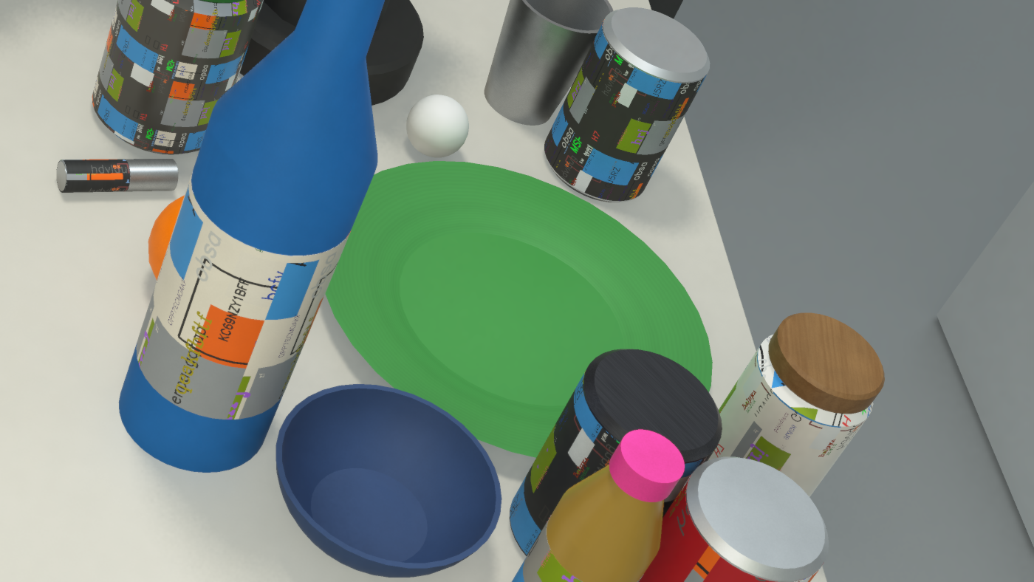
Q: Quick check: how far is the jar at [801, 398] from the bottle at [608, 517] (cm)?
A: 20.1cm
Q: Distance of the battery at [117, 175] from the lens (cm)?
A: 97.5cm
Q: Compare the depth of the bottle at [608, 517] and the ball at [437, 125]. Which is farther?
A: The ball
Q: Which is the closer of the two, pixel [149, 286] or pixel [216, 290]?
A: Pixel [216, 290]
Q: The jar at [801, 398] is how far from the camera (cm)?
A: 92.4cm
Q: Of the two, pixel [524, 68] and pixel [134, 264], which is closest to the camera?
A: Pixel [134, 264]
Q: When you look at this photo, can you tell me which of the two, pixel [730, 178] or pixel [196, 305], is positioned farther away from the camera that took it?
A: Pixel [730, 178]
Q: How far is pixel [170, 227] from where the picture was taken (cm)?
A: 91.2cm
